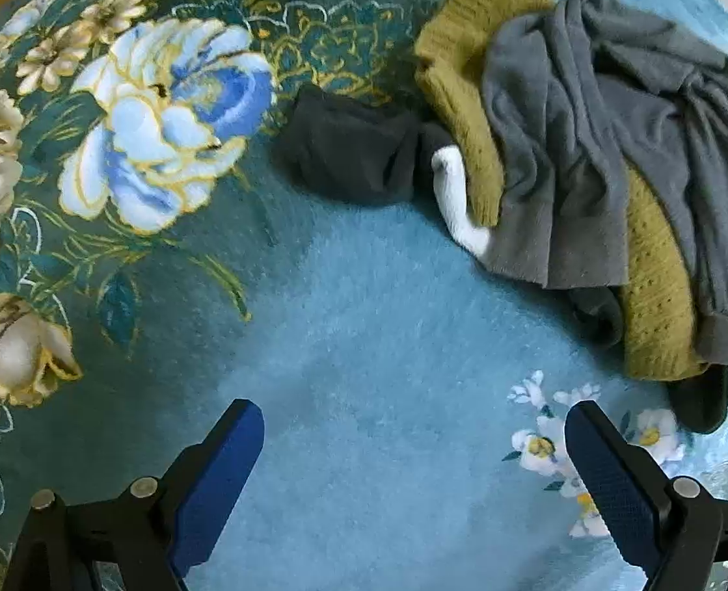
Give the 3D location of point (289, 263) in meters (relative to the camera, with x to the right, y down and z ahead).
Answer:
(-0.049, -0.021, 0.259)

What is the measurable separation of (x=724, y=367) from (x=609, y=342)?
0.558 ft

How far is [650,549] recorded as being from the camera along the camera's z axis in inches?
2.01

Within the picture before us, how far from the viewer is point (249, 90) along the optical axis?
26.7 cm

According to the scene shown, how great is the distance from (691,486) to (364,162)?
0.747ft

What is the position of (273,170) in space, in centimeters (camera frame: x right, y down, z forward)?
(-6.4, -8.5, 26.3)

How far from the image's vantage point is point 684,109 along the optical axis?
0.204 metres

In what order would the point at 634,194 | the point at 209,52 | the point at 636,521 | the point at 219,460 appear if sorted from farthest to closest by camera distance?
the point at 209,52, the point at 634,194, the point at 219,460, the point at 636,521

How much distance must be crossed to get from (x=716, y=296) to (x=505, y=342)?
0.565 feet

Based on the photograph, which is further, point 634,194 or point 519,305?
point 519,305

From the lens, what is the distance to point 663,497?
0.056m

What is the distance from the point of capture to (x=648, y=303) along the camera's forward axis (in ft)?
0.733

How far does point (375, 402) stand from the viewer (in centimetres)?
25.9

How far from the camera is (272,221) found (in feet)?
0.853

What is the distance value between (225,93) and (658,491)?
0.327m

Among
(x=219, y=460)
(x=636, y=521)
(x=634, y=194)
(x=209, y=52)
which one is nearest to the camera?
(x=636, y=521)

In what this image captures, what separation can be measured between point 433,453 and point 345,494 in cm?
6.7

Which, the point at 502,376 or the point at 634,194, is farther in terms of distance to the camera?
the point at 502,376

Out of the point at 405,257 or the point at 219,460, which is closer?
the point at 219,460

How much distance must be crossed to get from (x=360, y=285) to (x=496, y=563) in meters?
0.244

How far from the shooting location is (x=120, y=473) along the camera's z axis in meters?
0.224

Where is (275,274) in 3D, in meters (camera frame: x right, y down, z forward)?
(-0.058, -0.013, 0.257)

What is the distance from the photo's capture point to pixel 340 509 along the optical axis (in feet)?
0.807
